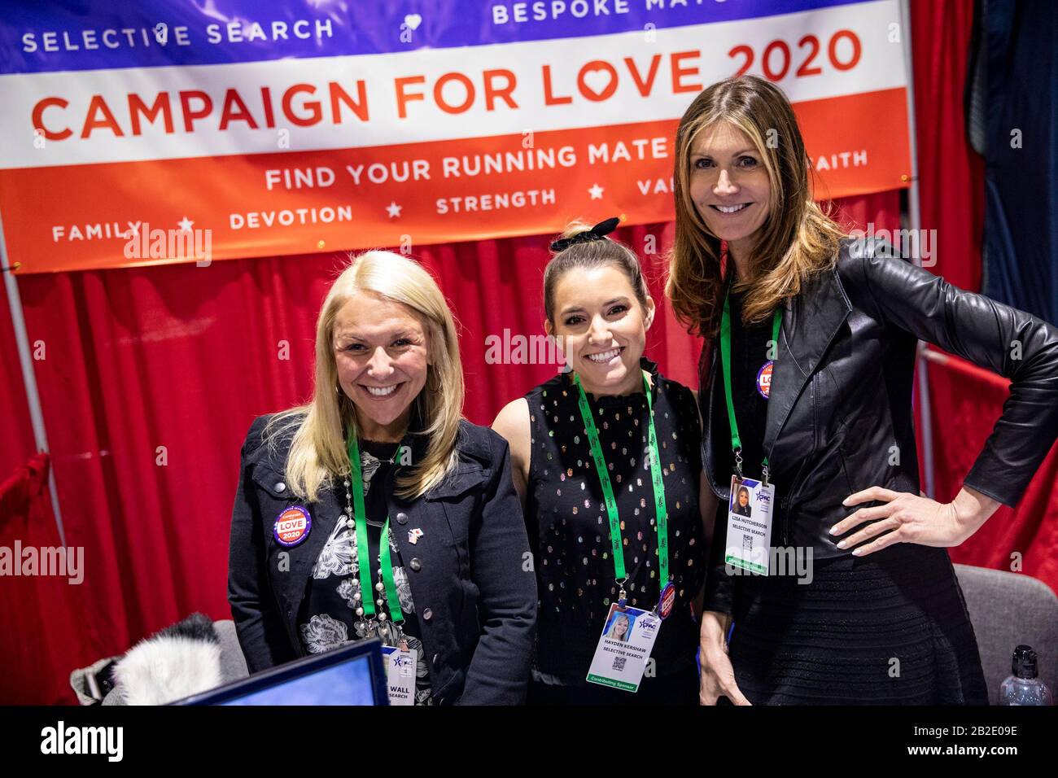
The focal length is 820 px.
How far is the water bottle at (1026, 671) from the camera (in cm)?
217.6
